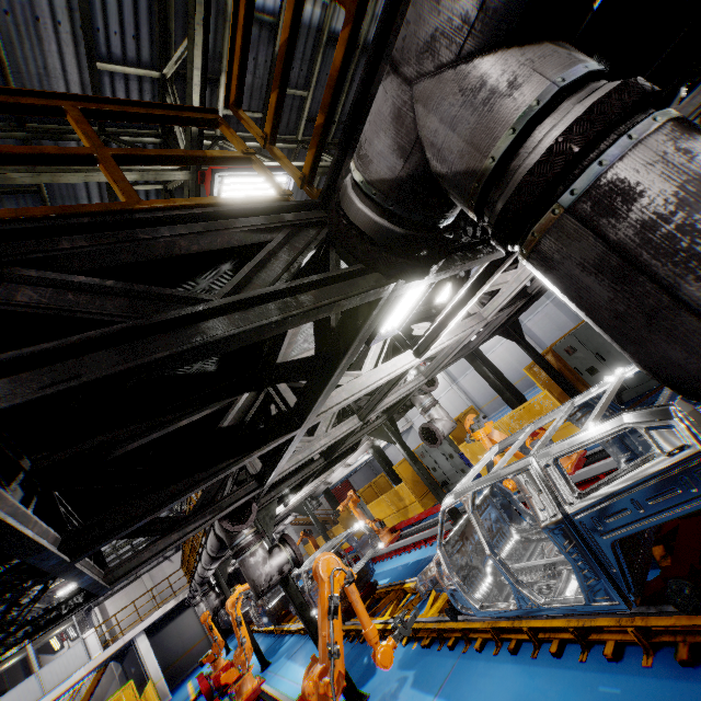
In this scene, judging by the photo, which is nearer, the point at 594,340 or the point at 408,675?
the point at 408,675

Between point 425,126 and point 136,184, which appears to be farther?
point 136,184

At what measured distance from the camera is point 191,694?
16.0 meters

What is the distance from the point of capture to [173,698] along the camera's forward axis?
18.6 metres

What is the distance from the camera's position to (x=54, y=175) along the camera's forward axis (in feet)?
15.0

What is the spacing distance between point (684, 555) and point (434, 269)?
3742mm

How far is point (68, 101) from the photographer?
7.14 ft

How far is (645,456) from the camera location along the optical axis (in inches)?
99.7

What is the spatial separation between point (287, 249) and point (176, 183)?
225 inches

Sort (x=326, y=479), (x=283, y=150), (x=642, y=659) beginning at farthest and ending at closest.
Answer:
1. (x=326, y=479)
2. (x=283, y=150)
3. (x=642, y=659)

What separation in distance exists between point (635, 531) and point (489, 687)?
2.90 metres

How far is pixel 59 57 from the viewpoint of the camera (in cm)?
462

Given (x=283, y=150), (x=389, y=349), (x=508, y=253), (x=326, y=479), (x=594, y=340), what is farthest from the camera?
(x=326, y=479)

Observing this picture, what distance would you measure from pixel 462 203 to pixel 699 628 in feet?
13.4

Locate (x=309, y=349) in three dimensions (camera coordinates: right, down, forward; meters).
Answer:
(-0.49, -0.01, 4.19)

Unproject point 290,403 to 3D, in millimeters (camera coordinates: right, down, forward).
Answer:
(-616, 548, 3617)

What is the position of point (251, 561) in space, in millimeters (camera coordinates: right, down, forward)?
(-1544, 3285, 5461)

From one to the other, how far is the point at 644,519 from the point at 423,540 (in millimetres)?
9046

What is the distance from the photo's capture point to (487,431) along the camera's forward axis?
21.9 ft

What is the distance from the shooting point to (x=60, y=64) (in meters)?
4.68

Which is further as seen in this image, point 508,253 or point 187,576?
point 187,576

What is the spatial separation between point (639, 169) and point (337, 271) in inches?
52.5

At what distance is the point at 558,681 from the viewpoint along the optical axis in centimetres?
346
